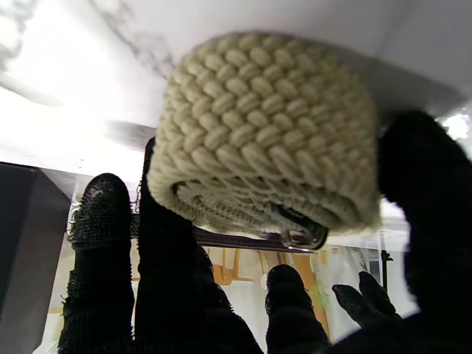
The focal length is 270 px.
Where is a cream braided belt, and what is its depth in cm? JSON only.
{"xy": [265, 166], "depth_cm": 5.2}
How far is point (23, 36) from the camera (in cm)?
6.3
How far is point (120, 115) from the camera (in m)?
0.098
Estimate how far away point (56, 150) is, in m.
0.140
